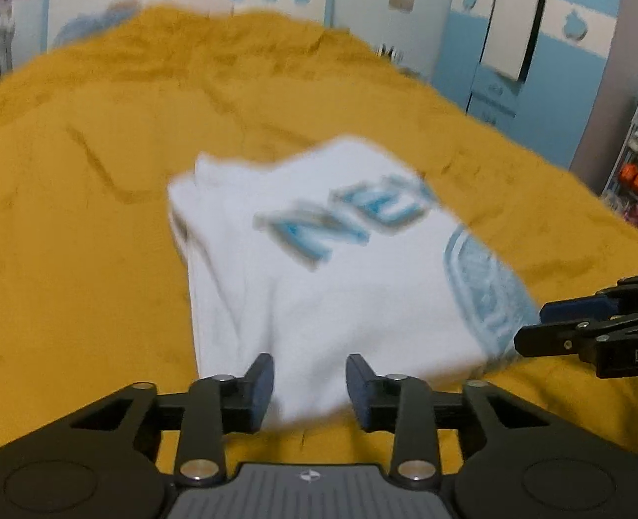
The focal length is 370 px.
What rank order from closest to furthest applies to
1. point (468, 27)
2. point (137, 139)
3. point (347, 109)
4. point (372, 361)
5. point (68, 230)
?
point (372, 361), point (68, 230), point (137, 139), point (347, 109), point (468, 27)

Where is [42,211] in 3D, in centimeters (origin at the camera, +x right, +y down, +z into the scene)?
(-29.1, -5.4, 30.9)

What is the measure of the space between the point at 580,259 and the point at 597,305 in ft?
0.487

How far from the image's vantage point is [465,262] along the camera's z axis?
25.9 cm

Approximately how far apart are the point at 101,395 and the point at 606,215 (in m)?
0.659

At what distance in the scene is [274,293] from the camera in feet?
0.719

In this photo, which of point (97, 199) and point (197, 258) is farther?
point (97, 199)

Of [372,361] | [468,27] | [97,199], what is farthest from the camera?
[468,27]

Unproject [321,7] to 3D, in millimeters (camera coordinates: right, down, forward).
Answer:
(26, -1385, 1695)

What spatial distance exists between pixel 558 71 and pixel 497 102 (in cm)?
46.5

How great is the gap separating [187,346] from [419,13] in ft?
8.036

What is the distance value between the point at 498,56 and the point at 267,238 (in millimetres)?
2030

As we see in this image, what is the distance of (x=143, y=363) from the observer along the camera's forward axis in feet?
0.582

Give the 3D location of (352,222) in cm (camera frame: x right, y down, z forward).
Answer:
(2.7, -3.1, 30.3)

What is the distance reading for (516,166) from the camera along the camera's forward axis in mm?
587

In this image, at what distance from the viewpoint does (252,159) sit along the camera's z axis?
463 mm

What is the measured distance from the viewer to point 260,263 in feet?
0.780

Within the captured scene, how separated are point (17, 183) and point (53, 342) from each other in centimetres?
33.0

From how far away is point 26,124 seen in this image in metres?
0.539

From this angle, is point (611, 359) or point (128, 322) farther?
point (128, 322)

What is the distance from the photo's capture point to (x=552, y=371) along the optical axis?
0.691 ft

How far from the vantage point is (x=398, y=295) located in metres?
0.228

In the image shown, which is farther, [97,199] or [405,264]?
[97,199]
